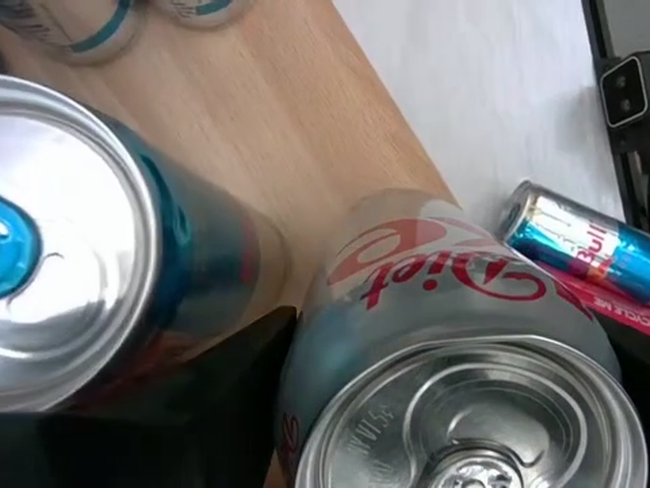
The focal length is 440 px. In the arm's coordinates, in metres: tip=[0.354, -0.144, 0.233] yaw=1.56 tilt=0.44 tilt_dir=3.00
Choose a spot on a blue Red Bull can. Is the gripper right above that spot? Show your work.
Blue Red Bull can: at (27, 244)
Spot straight below the gripper: (423, 324)
Gap right in the image ≈ -0.064 m
Gap up in the image ≈ 0.015 m
Image right, in the arm's axes = (cos(yaw), sin(yaw)) = (cos(1.56), sin(1.56)) = (0.011, 1.000)
Image up, in the arm's axes = (-sin(yaw), cos(yaw)) = (-1.000, 0.011)
Move = gap right × image right + gap up × image up = -0.064 × (0.011, 1.000) + 0.015 × (-1.000, 0.011) = (-0.016, -0.064) m
New position = tip + move = (0.354, -0.144) + (-0.016, -0.064) = (0.338, -0.208) m
Distance to move = √((-0.016)² + (-0.064)²) = 0.066 m
Lined up (within 0.02 m)? 0.066 ≥ 0.02, so no
